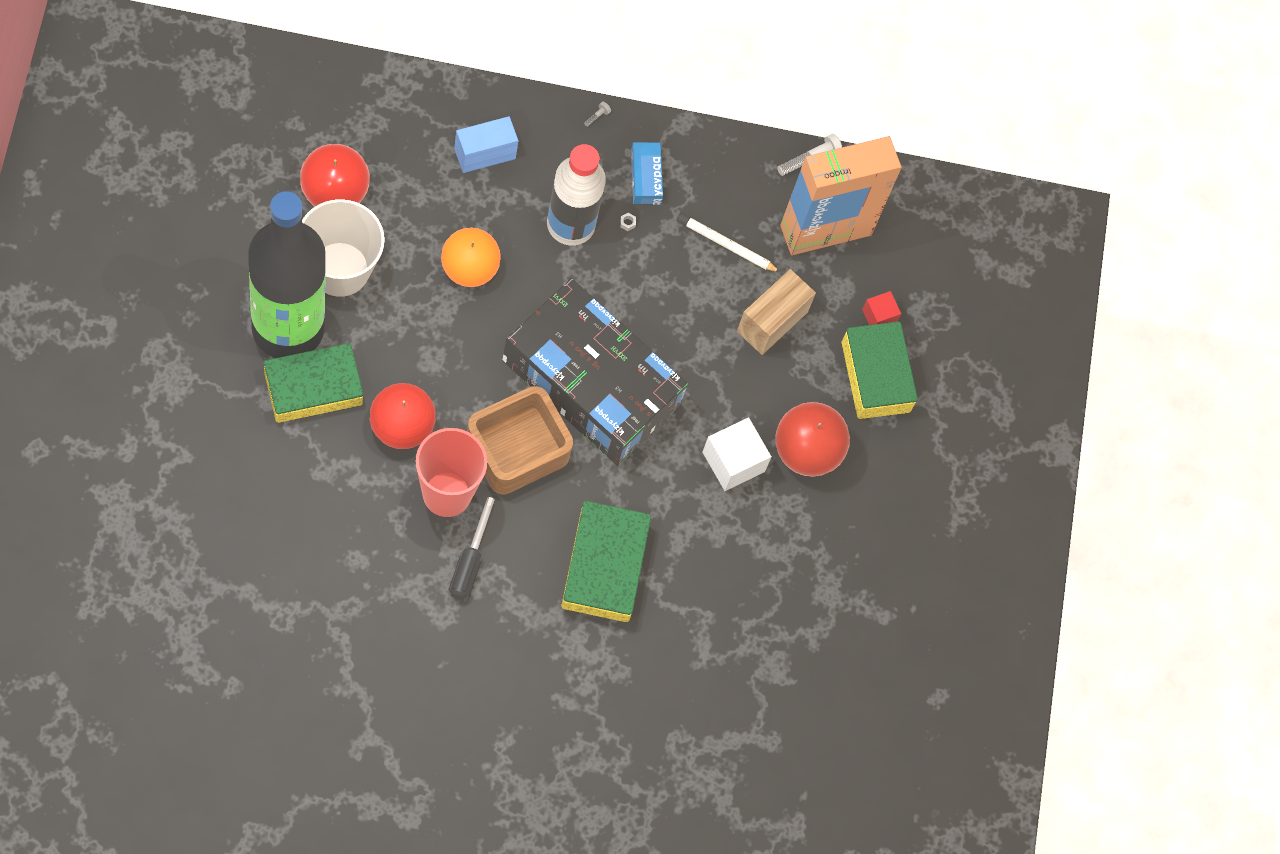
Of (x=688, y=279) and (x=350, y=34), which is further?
(x=350, y=34)

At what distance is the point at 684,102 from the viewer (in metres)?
3.88

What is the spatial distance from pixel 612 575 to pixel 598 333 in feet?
0.84

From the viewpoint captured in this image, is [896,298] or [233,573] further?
[896,298]

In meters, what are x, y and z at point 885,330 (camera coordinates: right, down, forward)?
(0.260, -0.102, 3.055)

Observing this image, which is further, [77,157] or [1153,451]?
[1153,451]

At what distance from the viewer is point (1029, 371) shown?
3.10 meters

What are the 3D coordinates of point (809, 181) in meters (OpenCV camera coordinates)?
(0.175, -0.253, 2.977)

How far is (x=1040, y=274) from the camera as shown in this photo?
3.14m

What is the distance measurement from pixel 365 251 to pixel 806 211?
0.47 meters

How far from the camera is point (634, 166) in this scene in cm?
310.8

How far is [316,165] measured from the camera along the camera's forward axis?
3023 millimetres

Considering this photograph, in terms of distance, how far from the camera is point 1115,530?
146.77 inches

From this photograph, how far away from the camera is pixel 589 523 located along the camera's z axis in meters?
2.95

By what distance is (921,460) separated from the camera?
3.05 metres

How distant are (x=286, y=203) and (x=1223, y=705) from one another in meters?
1.52

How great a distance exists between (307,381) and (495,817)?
49.0 cm
